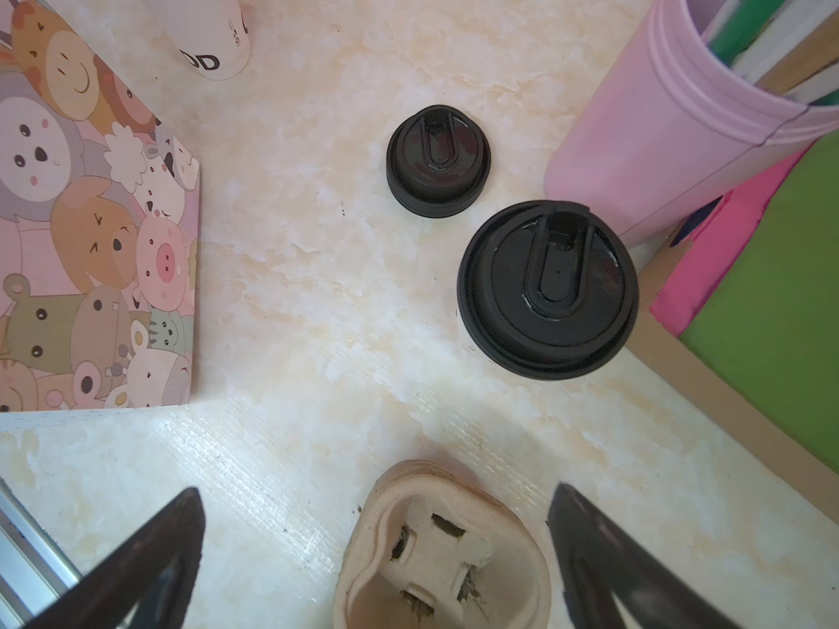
How much should the claw move across and up or down to aim at the tan pulp two-cup carrier at pixel [440, 554]? Round it.
Answer: 4cm to the right and 15cm down should do it.
From the TCP, which is closer: the pink holder at pixel [676, 127] or the black lid at pixel [547, 290]?
Answer: That's the black lid.
how far ahead along the gripper direction is the tan pulp two-cup carrier at pixel [440, 554]
Round it.
Answer: Approximately 8cm.
